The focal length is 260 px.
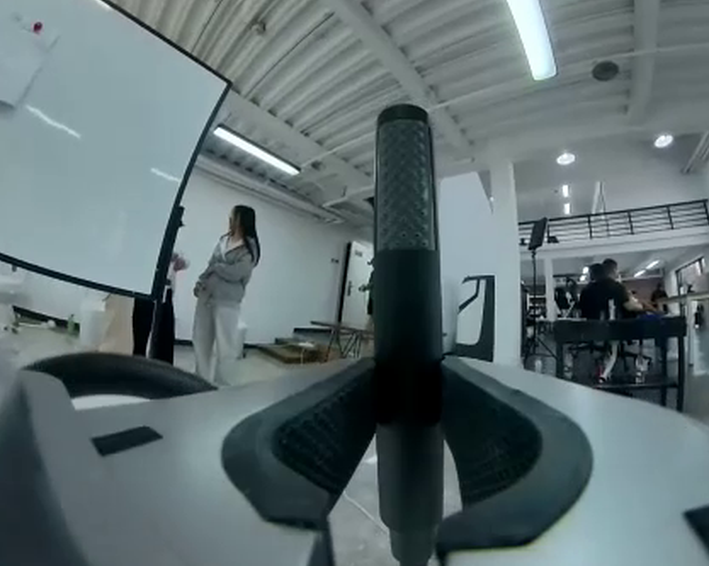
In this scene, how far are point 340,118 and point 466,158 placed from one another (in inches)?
62.01

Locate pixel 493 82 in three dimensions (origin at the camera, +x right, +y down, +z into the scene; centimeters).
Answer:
(119.0, -177.3, 162.1)

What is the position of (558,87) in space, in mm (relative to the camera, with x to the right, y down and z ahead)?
(1793, -1726, 1417)

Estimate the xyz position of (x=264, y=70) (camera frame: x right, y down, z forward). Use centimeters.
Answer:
(-98.8, -198.7, 198.9)

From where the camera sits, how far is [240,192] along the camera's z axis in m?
4.193

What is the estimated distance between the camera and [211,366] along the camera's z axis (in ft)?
6.930

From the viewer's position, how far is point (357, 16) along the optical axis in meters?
1.201

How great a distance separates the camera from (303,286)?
16.539 feet

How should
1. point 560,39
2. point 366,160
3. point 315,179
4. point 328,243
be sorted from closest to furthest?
point 560,39
point 366,160
point 315,179
point 328,243

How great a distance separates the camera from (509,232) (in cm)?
225.3

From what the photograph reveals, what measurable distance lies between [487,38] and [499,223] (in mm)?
1766

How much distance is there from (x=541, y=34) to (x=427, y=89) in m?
1.165

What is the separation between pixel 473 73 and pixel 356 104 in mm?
1255

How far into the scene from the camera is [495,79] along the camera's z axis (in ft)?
5.185

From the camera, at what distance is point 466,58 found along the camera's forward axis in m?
1.466

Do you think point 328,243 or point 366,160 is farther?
point 328,243

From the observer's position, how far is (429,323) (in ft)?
0.339

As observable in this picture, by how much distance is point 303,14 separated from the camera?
1.349m

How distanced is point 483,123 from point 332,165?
83.94 inches

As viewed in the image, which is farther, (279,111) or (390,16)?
(279,111)

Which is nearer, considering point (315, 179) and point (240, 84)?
point (240, 84)

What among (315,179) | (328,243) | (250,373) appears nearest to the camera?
(250,373)

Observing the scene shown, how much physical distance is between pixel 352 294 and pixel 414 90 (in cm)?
395.1
